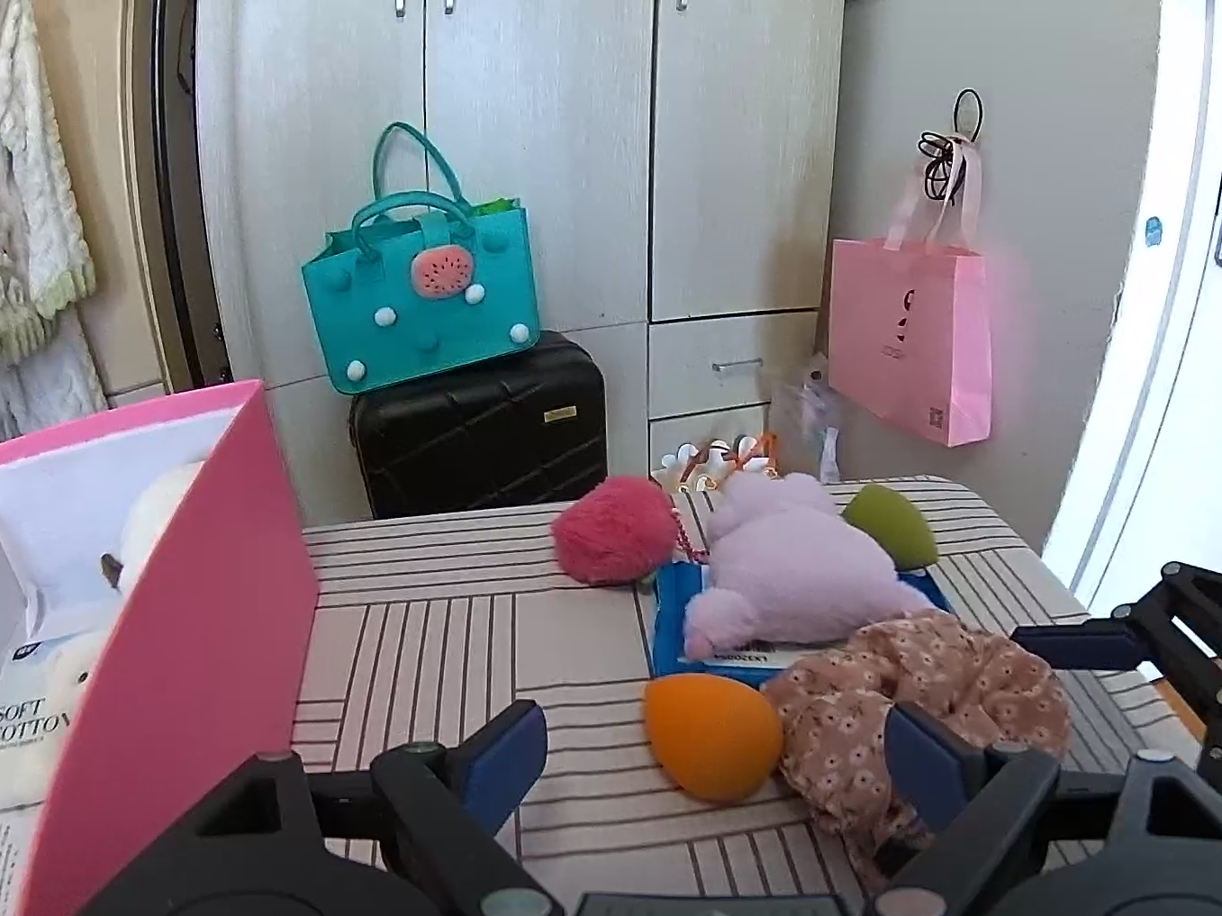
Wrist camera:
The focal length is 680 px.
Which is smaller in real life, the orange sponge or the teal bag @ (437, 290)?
the orange sponge

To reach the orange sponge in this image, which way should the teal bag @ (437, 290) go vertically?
down

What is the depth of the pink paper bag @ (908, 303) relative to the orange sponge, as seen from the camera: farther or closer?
farther

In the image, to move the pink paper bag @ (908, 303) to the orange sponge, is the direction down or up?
down

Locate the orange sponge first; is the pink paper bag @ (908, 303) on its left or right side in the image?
right

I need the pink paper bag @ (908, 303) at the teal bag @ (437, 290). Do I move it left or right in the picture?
left

